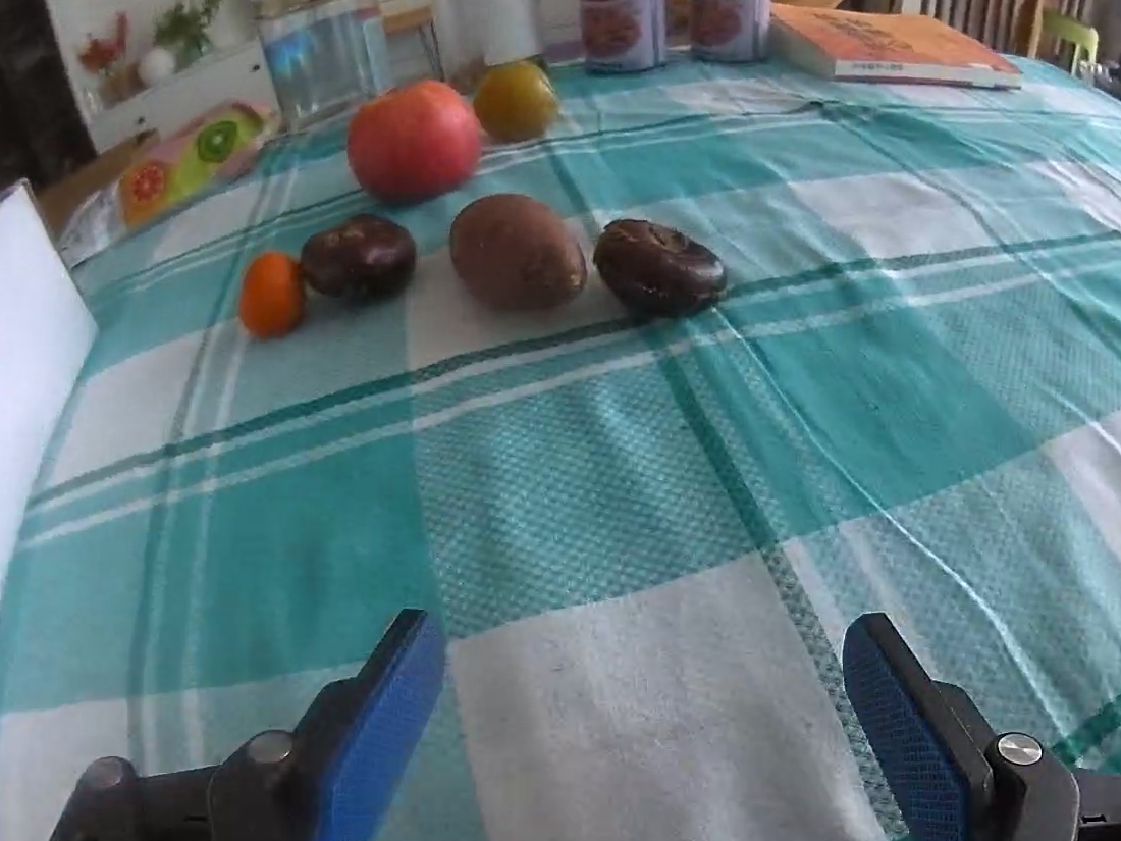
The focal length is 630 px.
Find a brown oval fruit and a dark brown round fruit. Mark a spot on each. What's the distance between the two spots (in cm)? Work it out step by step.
Brown oval fruit: at (655, 267), depth ~ 19.2 cm
Dark brown round fruit: at (361, 258), depth ~ 21.0 cm
Gap across the image ~ 11.0 cm
Depth gap = 21.0 - 19.2 = 1.8 cm
Straight-line distance = sqrt(gap across the image**2 + depth gap**2) = sqrt(11.0**2 + 1.8**2) = 11.1 cm
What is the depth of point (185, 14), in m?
1.61
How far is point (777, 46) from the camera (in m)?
0.43
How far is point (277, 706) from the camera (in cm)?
12.6
